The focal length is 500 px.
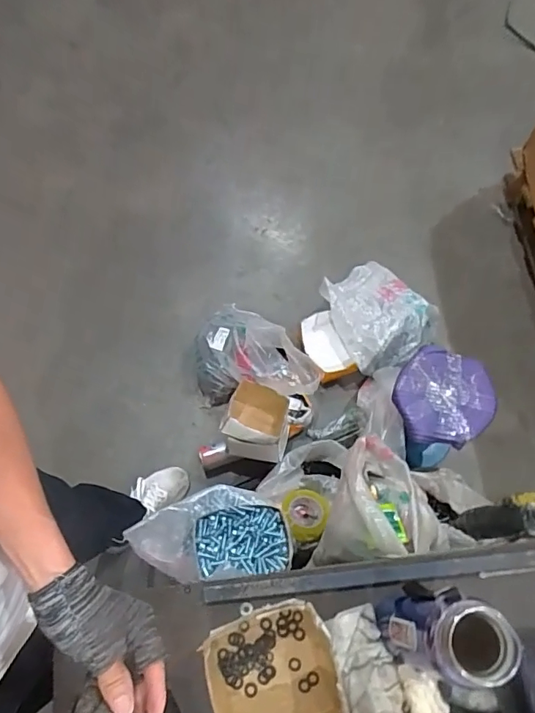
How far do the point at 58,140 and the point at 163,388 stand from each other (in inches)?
40.66

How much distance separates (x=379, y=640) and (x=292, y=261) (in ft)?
3.902

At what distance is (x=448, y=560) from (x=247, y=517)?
404mm

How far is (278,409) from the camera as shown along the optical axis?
124.9 cm

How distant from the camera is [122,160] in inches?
73.63

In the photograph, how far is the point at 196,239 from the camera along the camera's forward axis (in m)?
1.705

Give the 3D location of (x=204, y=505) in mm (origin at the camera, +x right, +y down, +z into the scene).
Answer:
(-131, 304, 989)

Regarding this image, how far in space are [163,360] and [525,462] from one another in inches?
42.24

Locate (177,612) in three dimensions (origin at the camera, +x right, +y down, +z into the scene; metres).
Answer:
(-0.115, 0.324, 0.597)

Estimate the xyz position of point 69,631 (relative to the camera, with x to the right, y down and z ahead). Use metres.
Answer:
(-0.163, 0.224, 0.381)

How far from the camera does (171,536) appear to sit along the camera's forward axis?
38.14 inches

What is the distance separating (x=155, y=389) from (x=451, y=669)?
120.0cm

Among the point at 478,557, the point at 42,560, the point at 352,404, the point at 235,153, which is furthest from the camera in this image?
the point at 235,153

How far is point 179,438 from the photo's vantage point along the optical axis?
1.336 meters

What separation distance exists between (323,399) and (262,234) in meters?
0.555

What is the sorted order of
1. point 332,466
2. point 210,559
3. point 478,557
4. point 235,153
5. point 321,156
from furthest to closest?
point 235,153
point 321,156
point 332,466
point 210,559
point 478,557

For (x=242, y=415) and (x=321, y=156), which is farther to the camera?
(x=321, y=156)

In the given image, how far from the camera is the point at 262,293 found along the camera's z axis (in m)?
1.592

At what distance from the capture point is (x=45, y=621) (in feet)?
1.287

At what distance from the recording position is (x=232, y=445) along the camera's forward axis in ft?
4.024

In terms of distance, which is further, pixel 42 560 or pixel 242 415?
pixel 242 415

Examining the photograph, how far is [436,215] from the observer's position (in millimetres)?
1804
